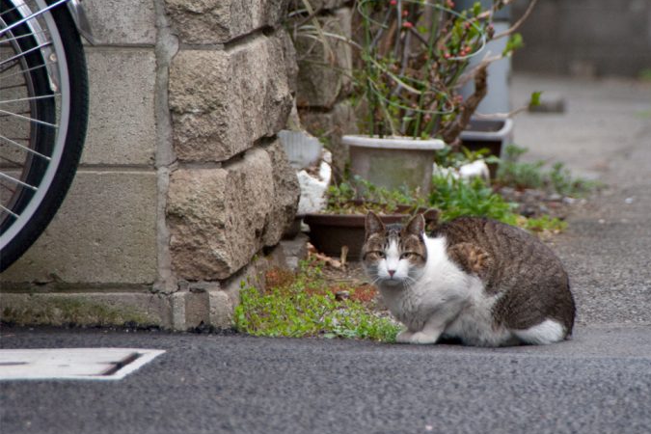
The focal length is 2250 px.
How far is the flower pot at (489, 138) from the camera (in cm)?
1398.4
